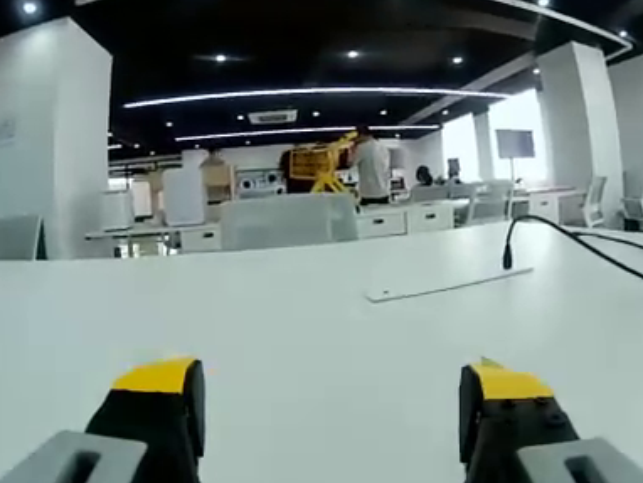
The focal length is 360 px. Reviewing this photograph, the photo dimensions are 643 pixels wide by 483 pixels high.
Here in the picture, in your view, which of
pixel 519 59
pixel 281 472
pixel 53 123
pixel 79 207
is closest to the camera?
pixel 281 472

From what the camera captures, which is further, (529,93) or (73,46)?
(529,93)

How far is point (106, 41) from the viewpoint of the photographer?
289.4cm

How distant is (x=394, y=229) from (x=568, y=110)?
2.886 m

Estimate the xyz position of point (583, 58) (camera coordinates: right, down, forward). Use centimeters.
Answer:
(308.0, -200.7, 288.7)

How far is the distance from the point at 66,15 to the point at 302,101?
12.228ft

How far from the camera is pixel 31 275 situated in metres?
0.720

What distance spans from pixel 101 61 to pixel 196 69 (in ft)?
5.468

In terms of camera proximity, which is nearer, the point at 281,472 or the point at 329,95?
the point at 281,472

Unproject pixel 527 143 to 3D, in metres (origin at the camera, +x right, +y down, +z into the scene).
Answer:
(2.425, -1.072, 3.550)

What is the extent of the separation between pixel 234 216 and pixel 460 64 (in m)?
4.819

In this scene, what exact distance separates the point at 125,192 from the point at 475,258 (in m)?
2.377

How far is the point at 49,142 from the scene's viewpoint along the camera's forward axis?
1.968 meters

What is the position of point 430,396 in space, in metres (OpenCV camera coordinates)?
(0.082, 0.122, 0.248)

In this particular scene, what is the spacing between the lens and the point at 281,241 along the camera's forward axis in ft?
3.672

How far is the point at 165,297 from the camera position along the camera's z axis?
57.4 centimetres

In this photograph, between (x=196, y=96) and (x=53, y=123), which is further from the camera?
(x=196, y=96)

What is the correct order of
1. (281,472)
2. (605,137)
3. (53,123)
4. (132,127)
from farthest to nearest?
(132,127)
(605,137)
(53,123)
(281,472)

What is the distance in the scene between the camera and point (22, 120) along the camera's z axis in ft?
6.166

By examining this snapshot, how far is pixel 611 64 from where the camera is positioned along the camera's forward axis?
3.377 m

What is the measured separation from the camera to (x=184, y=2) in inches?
100.96

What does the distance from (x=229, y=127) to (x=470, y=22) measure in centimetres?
385.0

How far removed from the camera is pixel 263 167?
217.80 inches
